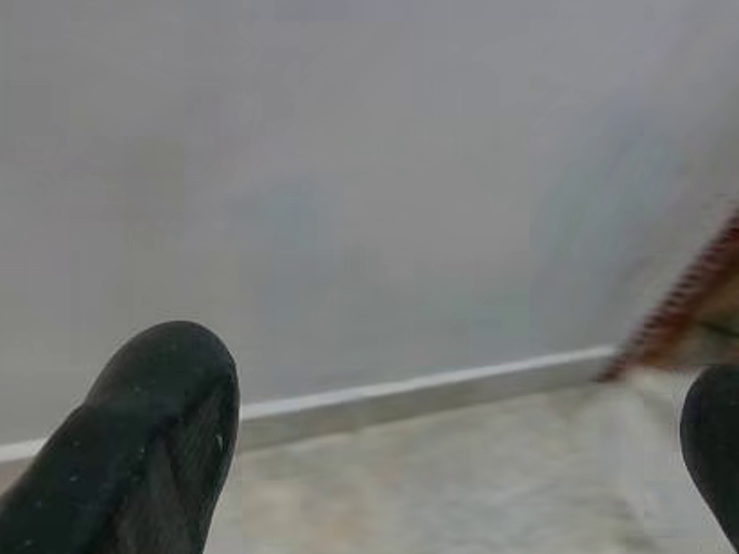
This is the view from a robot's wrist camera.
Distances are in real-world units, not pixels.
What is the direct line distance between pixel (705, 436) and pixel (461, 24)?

approximately 58.8 centimeters

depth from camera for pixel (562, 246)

approximately 92.9 centimeters

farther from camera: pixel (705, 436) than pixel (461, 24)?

nope

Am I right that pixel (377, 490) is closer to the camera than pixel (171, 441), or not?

nope

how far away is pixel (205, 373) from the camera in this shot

approximately 9.0 centimeters

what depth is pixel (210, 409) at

approximately 8.9 centimeters

